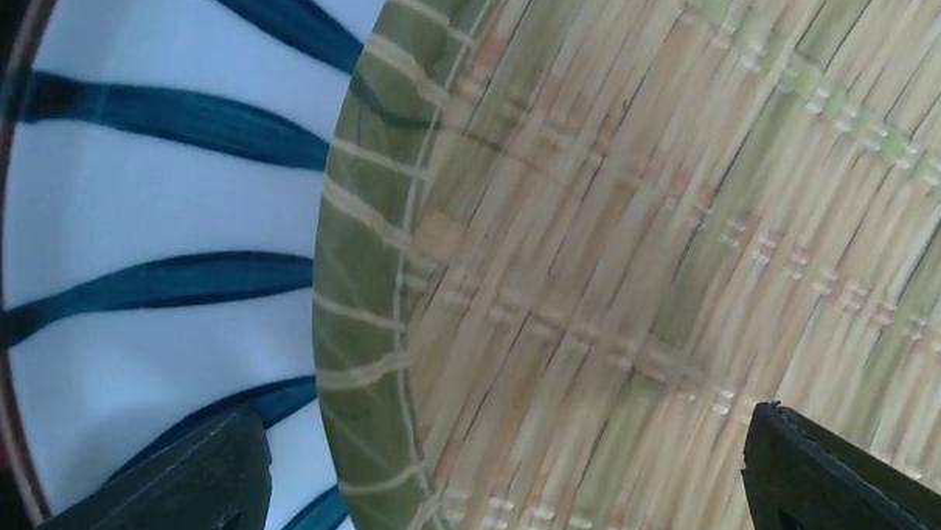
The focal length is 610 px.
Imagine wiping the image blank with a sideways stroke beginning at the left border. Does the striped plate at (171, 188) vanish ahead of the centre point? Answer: yes
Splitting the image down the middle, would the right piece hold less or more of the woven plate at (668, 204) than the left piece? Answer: more
